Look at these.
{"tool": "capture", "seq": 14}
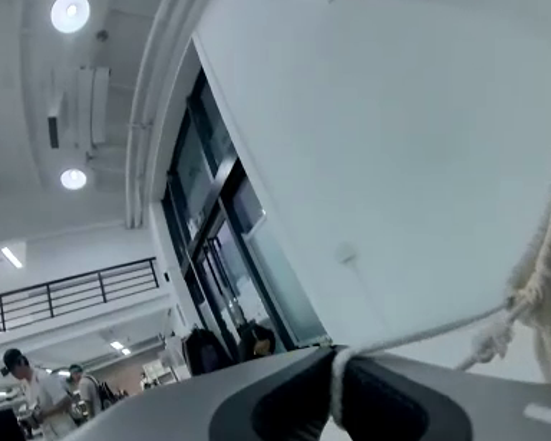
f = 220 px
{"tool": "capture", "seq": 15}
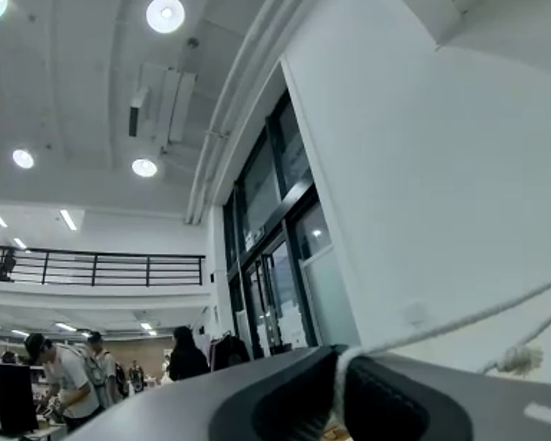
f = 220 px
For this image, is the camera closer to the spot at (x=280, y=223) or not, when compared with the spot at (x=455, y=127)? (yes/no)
no
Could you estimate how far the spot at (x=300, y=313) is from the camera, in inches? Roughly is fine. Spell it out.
eighty-three inches
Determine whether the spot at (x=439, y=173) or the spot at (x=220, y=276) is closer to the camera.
the spot at (x=439, y=173)
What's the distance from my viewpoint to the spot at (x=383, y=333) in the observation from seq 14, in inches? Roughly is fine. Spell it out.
thirty-four inches
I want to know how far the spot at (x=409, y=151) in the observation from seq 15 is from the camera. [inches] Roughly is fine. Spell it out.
thirty-seven inches
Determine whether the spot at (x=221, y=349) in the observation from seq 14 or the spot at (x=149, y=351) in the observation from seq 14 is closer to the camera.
the spot at (x=221, y=349) in the observation from seq 14
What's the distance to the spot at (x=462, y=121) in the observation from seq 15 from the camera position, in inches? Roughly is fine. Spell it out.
twenty-seven inches
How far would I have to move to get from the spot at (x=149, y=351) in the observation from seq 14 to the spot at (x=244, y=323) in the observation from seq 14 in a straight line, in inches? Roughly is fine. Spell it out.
one hundred ninety-one inches
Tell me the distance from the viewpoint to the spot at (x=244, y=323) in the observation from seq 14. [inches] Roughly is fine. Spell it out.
one hundred eight inches
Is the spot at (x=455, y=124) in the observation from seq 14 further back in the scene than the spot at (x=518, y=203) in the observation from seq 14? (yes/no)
yes
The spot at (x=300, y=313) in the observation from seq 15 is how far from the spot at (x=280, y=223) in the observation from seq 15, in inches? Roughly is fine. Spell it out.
forty-four inches
